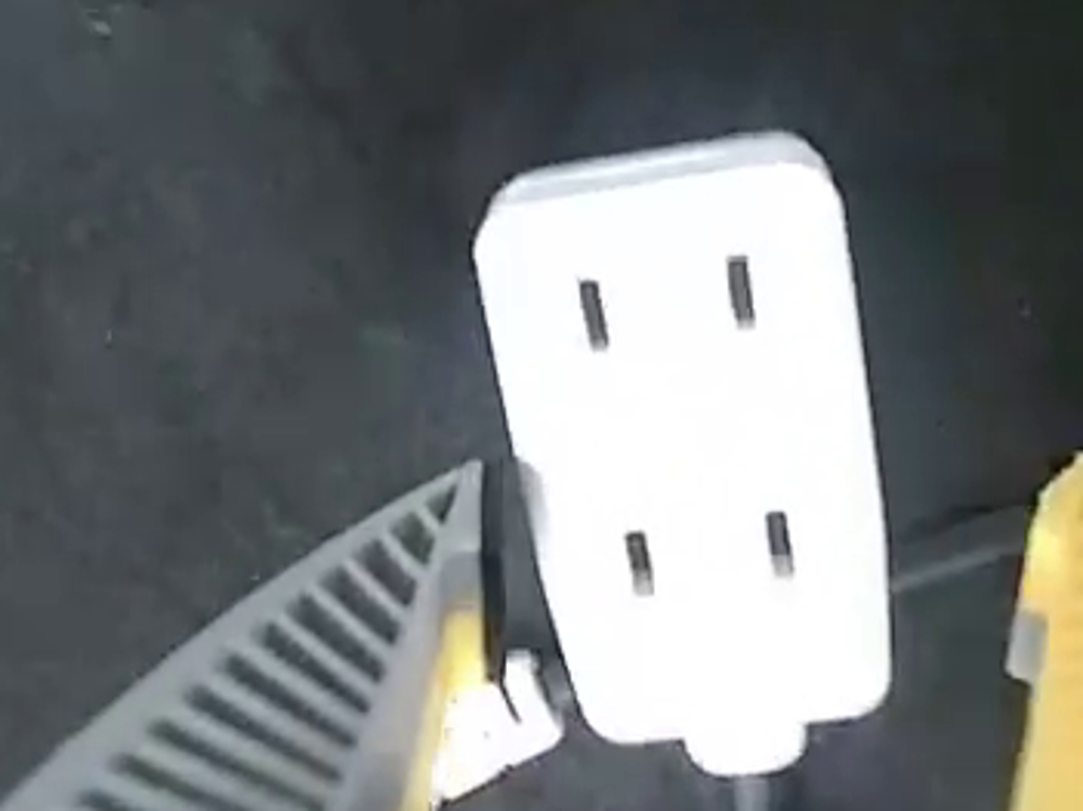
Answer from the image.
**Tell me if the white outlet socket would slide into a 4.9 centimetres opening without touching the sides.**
Yep

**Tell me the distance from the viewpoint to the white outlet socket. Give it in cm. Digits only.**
11.6

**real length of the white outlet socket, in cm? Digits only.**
5.7

